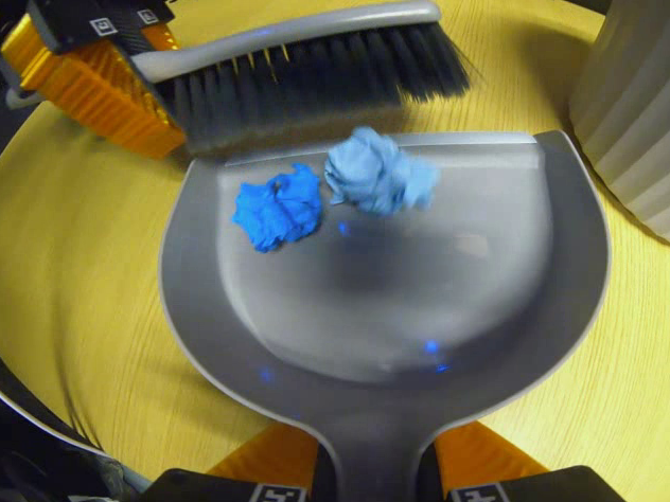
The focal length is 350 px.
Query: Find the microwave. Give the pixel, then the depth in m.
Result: This photo doesn't show any microwave.
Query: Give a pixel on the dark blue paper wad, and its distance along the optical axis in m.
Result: 279,207, 0.174 metres
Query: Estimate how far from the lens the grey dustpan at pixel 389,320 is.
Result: 0.153 metres.
